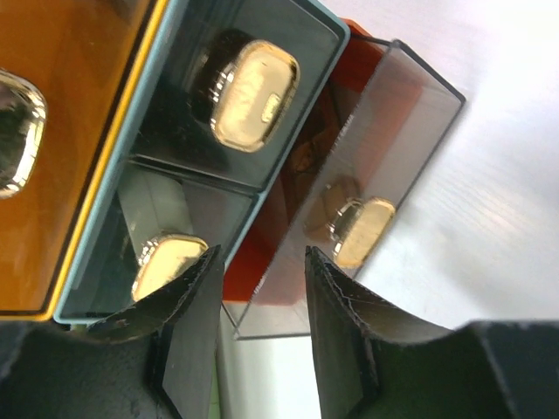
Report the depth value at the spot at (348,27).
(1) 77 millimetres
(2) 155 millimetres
(2) 155 millimetres
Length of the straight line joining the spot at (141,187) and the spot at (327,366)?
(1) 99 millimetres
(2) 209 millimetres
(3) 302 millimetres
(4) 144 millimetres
(1) 99 millimetres
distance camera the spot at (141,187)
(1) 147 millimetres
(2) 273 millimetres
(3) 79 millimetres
(1) 147 millimetres
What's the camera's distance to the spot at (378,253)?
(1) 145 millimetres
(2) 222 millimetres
(2) 222 millimetres
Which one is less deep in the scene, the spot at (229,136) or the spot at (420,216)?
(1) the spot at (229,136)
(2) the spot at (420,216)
(1) the spot at (229,136)
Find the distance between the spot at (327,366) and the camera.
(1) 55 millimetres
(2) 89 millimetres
(2) 89 millimetres
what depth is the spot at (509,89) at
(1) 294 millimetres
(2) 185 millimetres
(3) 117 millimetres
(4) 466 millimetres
(2) 185 millimetres
